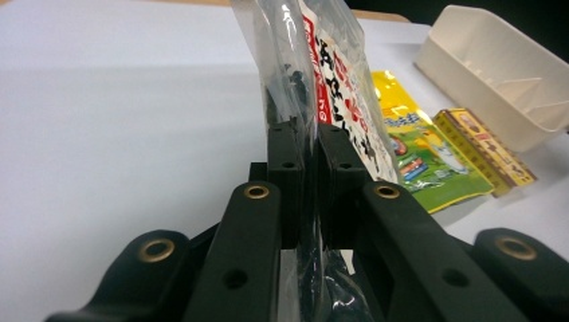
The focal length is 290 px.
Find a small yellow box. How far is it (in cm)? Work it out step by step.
Position in the image: (505, 171)
Edge pixels: (449, 110), (514, 185)
Apparent span = √((514 − 449)² + (185 − 110)²) = 99 px
Actual span ≈ 11.5 cm
Distance from the camera = focal length × actual span / apparent span = 290 × 11.5 / 99 = 33.7 cm
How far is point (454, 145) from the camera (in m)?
0.347
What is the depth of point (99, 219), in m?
0.178
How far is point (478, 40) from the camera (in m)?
0.505
